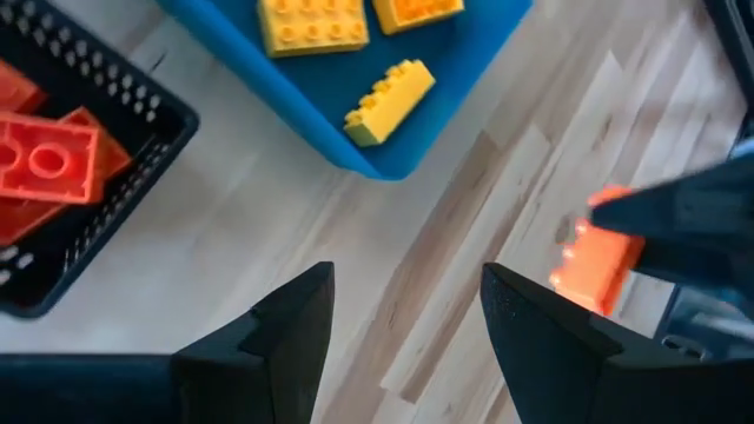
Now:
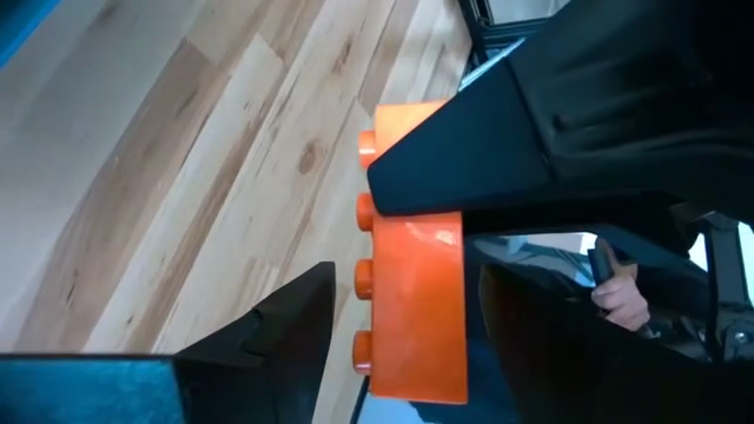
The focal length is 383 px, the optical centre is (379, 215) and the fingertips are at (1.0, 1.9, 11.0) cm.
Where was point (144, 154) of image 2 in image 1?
[447, 218]
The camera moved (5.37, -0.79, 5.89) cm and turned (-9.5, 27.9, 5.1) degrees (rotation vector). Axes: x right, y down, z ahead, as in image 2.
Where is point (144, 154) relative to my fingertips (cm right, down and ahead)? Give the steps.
Same point in image 1: (447, 218)
Lens distortion: small
Corrected for the turn = (447, 218) rotated by (9.5, -27.9, -5.1) degrees = (252, 154)
Disparity in x = 252 − 144 = 108 px
Pixels from centre = 252 − 379 = -127 px
Depth = (focal length × move right − pixels from centre × move ahead) / disparity = (383 × 5.37 − (-127) × 5.89) / 108 = (2056.71 − (-748.03)) / 108 = 2804.74 / 108 = 26.0 cm
Right of the camera ≈ -16.2 cm
Down from the camera ≈ -4.2 cm
From the fingertips = (right, down, depth) − fingertips = (-16.2, -4.2, 26.0) − (1.0, 1.9, 11.0) = (-17.2, -6.1, 15.0) cm
If I closed now, would that point be between the fingertips? no
